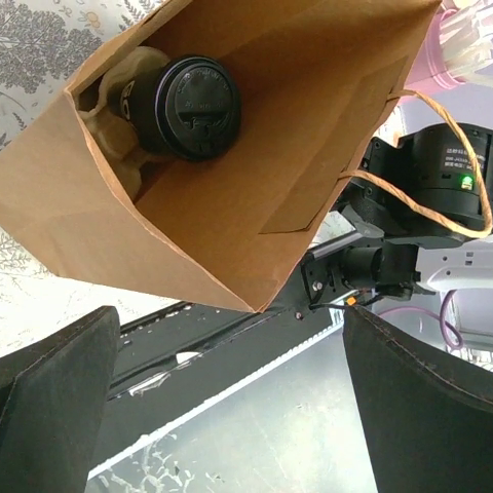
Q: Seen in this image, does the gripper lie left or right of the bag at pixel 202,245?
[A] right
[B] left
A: [A]
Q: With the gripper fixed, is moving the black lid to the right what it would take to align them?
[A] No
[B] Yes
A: [B]
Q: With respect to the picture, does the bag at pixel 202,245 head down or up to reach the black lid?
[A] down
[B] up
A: [B]
